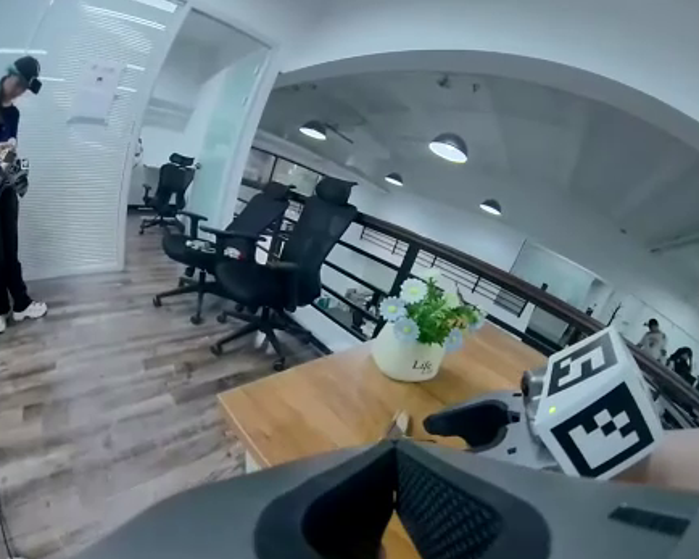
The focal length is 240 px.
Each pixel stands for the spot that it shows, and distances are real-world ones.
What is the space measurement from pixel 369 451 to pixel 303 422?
194mm

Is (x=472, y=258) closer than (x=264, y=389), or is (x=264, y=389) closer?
(x=264, y=389)

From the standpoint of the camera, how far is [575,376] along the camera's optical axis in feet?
0.344

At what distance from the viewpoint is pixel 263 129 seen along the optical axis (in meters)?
4.853

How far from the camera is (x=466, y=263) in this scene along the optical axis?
1.148m

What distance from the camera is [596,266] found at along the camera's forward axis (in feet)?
12.345

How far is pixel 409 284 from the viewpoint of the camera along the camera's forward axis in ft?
1.036

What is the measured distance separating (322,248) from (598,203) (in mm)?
5690

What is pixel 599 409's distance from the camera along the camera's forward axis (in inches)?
3.02

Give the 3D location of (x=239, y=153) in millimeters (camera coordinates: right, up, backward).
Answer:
(-1116, 1270, -2314)

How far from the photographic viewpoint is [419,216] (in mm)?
6534

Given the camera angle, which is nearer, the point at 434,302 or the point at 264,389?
the point at 264,389

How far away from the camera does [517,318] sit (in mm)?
4190

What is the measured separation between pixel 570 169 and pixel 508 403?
524.0 cm

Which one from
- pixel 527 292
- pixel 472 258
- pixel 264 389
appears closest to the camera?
pixel 264 389

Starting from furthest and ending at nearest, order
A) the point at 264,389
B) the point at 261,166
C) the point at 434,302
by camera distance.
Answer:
the point at 261,166 → the point at 434,302 → the point at 264,389

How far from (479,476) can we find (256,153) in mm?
6759

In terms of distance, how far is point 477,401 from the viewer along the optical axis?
0.202 m

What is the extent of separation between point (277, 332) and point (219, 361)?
1.710 ft

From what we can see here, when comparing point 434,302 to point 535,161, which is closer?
point 434,302

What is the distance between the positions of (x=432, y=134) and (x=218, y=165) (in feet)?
13.278

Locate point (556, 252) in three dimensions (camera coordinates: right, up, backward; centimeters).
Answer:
(454.7, 77.9, -431.1)

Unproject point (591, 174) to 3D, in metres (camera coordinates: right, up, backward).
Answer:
(4.052, 2.034, -2.908)
